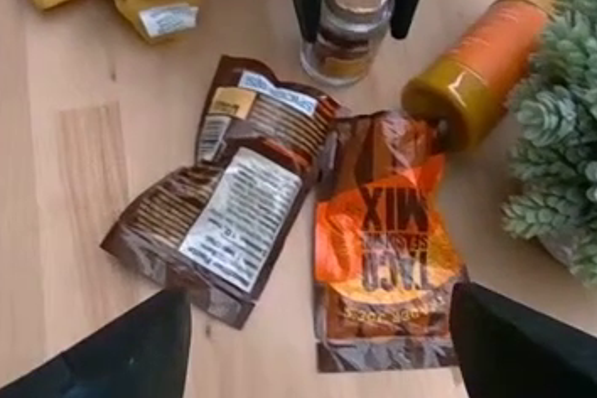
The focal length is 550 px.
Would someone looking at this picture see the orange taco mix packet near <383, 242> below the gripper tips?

No

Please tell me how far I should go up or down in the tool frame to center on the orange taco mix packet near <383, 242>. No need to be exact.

Down 5 cm

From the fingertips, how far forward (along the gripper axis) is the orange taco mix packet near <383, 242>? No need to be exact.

15 cm

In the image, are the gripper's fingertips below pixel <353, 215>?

Yes

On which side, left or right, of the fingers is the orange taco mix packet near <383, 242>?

Right

